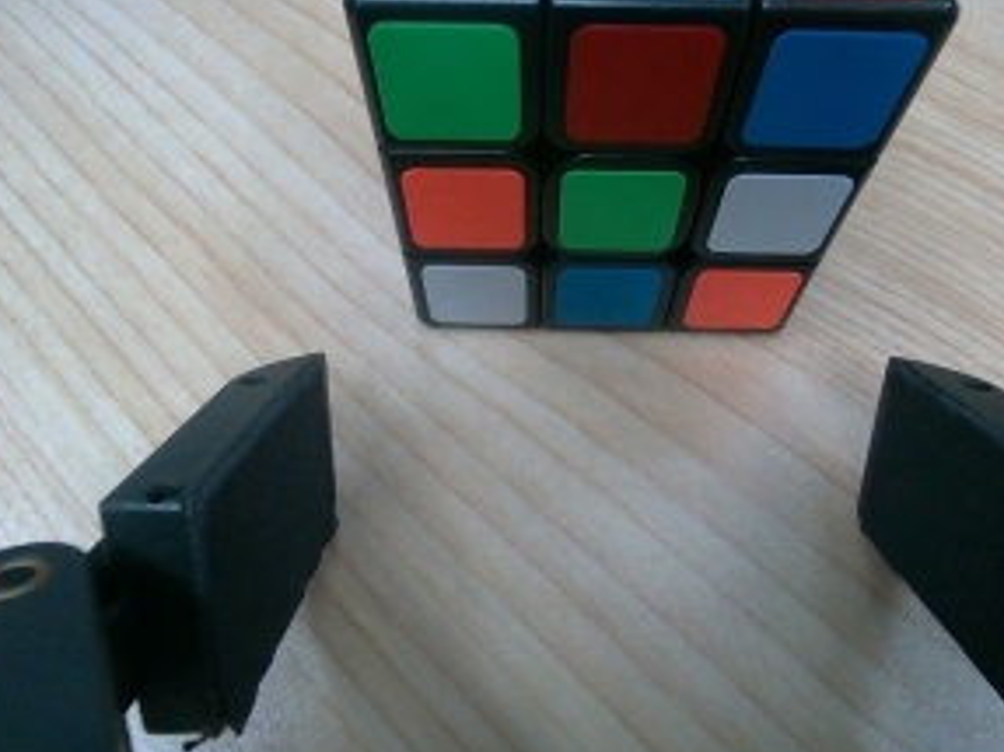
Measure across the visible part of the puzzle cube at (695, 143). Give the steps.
True size ≈ 4.9 cm
Edge pixels: (379, 143), (883, 143)
Apparent size = 883 − 379 = 504 px
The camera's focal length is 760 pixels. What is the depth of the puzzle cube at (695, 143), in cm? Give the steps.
Distance from the camera = focal length × true size / apparent size = 760 × 4.9 / 504 = 7.4 cm
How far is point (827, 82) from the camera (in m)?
0.07
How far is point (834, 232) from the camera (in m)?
0.09
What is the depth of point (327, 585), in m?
0.10
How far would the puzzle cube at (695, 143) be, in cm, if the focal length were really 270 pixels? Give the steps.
Distance from the camera = focal length × true size / apparent size = 270 × 4.9 / 504 = 2.6 cm
